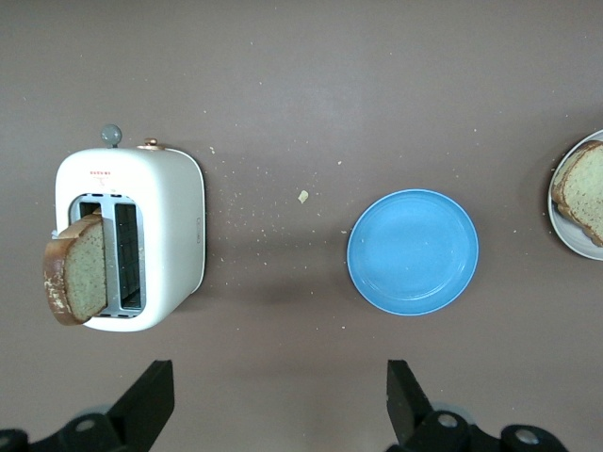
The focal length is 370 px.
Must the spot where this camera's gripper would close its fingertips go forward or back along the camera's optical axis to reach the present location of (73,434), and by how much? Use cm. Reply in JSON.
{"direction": "back", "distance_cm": 6.5}

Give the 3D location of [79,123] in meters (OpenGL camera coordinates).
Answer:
(-0.347, 0.164, -0.559)

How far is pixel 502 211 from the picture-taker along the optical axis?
1.843 ft

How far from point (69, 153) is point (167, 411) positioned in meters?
0.563

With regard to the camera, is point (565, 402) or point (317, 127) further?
point (565, 402)

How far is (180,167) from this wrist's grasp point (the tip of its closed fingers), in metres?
0.393

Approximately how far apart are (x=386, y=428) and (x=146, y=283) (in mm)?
487

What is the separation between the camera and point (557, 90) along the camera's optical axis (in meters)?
0.526

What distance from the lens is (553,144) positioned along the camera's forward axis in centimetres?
54.0

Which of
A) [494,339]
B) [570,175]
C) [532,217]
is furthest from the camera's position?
[494,339]

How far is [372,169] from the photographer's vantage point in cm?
55.7

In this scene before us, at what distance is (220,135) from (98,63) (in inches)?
8.24

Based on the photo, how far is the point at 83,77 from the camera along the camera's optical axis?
0.545m

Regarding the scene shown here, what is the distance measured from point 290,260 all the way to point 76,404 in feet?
1.562

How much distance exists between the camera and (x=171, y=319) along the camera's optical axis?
0.615 meters

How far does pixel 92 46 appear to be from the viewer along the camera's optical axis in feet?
1.760

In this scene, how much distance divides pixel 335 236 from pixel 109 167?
32.8cm

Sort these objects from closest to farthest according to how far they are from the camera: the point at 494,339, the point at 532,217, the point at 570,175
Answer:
the point at 570,175, the point at 532,217, the point at 494,339

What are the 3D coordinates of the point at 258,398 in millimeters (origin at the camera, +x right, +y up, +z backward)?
(-81, -296, -638)

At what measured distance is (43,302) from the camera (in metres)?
0.619

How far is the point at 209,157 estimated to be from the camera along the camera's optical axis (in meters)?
0.561

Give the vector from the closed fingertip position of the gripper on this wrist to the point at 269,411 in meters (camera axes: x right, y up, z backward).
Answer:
(-0.051, -0.260, -0.478)

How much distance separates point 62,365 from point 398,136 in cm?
69.1

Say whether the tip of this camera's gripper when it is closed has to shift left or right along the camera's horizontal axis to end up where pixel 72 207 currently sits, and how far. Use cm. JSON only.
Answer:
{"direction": "left", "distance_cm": 25.9}

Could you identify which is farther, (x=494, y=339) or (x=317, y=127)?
(x=494, y=339)

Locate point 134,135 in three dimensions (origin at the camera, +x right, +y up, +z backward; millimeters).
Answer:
(-262, 146, -559)
